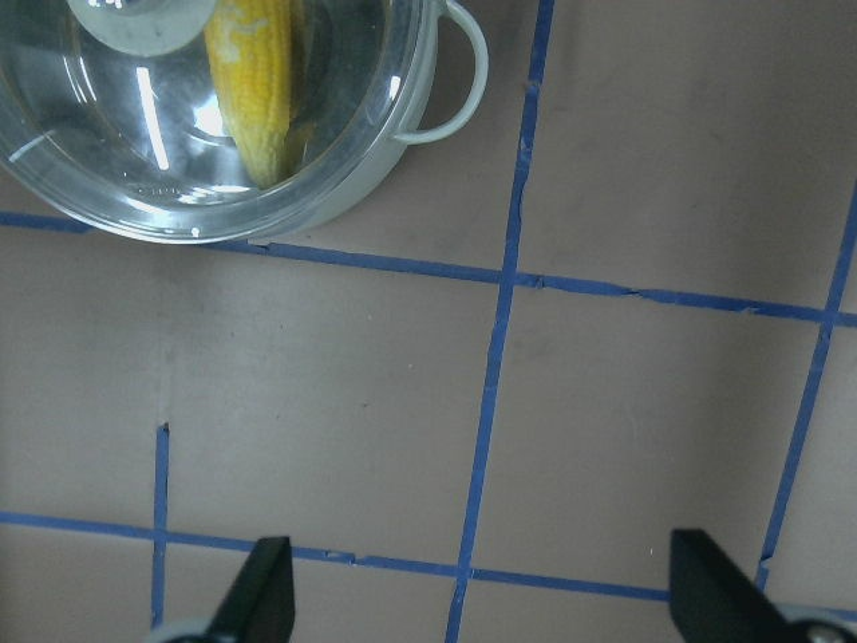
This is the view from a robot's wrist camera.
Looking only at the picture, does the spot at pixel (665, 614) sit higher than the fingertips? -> no
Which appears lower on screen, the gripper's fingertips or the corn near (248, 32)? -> the gripper's fingertips
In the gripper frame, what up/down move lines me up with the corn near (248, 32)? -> 19.6cm up
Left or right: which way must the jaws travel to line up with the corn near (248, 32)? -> left
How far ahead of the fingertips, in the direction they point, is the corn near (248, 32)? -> approximately 18.8cm
